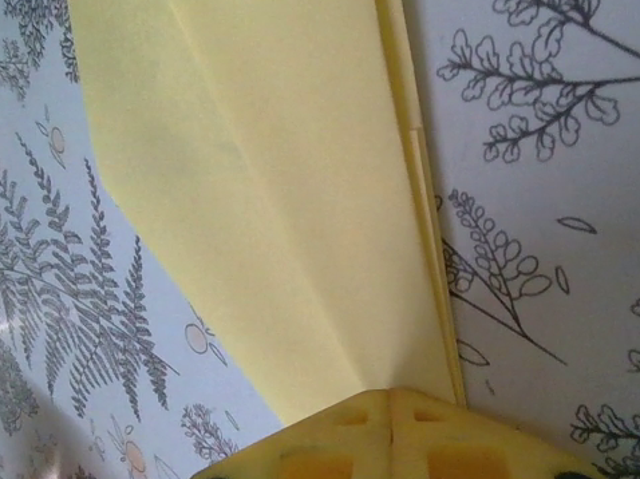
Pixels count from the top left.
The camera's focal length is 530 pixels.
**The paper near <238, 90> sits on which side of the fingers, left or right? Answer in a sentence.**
Relative to the end effector, the paper near <238, 90> falls on the left.

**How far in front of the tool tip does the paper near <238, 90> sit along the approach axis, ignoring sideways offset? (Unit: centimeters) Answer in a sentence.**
Counting only the direction the gripper points, the paper near <238, 90> is ahead of the jaw tips by 2.6 cm.

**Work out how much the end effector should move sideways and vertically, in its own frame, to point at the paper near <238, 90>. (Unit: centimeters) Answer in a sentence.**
Aligning the claw with the paper near <238, 90> in the gripper frame takes 2.8 cm left and 5.3 cm up.

